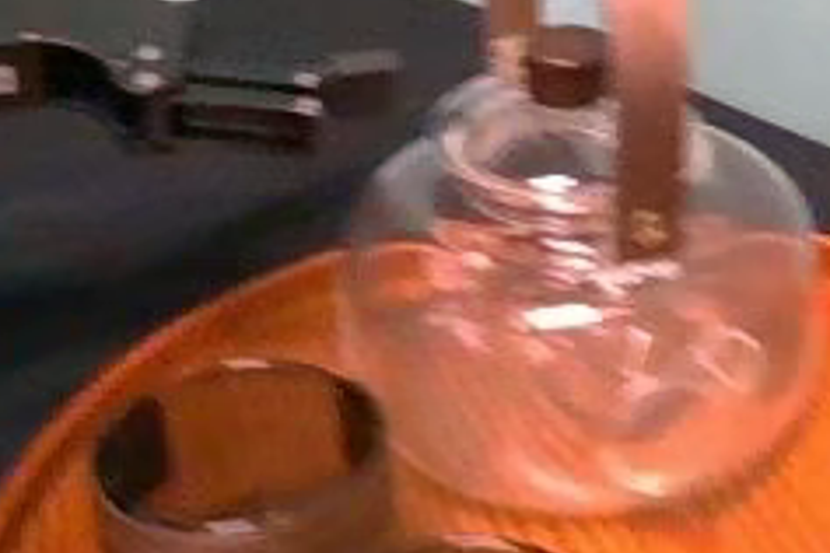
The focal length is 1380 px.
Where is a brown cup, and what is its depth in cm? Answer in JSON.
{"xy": [243, 477], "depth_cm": 37.3}
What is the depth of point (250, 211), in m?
0.57
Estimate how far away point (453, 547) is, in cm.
29.6
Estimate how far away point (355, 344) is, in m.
0.40
